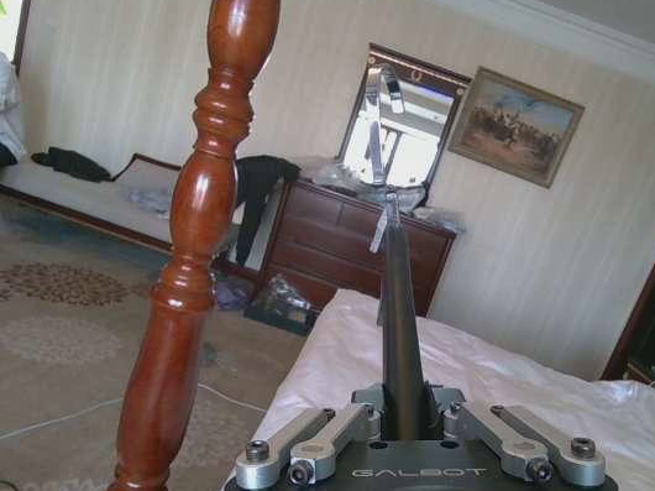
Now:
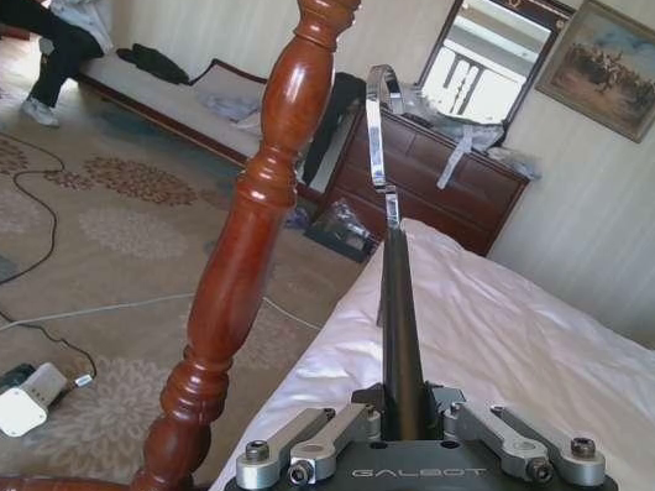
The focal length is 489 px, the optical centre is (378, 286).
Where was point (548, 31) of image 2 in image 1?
[451, 99]
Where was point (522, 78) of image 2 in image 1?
[436, 139]
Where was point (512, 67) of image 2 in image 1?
[426, 129]
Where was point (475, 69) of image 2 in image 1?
[393, 135]
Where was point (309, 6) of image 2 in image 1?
[205, 124]
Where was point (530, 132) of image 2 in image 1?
[450, 190]
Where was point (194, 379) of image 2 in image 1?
out of view
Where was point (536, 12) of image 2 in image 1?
[438, 84]
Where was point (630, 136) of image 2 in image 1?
[541, 183]
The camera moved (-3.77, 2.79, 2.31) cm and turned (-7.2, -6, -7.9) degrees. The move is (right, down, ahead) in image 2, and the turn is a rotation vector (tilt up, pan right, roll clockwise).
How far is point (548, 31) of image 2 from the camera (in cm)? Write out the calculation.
Same point in image 1: (451, 99)
Lens distortion: small
Corrected for the turn = (451, 99) rotated by (7.2, 6, 7.9) degrees = (542, 36)
Shift in x = 542 − 548 = -6 px, too small to triangulate
Estimated depth ≈ 316.7 cm
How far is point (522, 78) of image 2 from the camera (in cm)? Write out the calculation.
Same point in image 1: (436, 139)
Lens distortion: small
Corrected for the turn = (436, 139) rotated by (7.2, 6, 7.9) degrees = (518, 79)
Shift in x = 518 − 522 = -4 px, too small to triangulate
Estimated depth ≈ 328.0 cm
